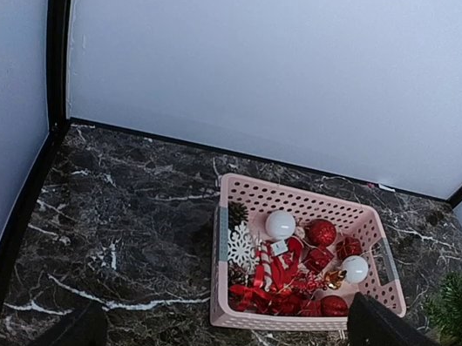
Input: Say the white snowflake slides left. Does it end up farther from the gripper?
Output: No
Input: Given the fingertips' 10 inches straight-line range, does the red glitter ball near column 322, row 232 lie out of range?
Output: Yes
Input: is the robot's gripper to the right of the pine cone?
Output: No
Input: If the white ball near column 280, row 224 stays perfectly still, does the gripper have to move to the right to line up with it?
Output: Yes
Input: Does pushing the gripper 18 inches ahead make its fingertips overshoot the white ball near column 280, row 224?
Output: Yes
